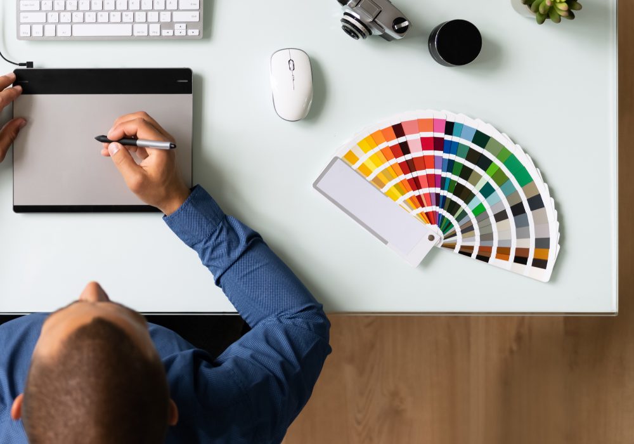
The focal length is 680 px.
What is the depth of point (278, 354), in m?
0.913
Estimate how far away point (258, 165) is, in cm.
99.6
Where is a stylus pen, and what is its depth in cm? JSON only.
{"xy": [138, 143], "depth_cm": 92.2}
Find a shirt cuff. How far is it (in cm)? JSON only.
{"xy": [195, 217], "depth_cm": 94.6}
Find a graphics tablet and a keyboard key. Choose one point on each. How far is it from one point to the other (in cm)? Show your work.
Graphics tablet: pixel (75, 127), depth ≈ 97.9 cm
Keyboard key: pixel (103, 30), depth ≈ 98.4 cm
Difference in the image plane ≈ 14.5 cm
Depth difference = 98.4 − 97.9 = 0.5 cm
Total distance = √(difference in the image plane² + depth difference²) = √(14.5² + 0.5²) = 14.5 cm
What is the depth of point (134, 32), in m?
0.983
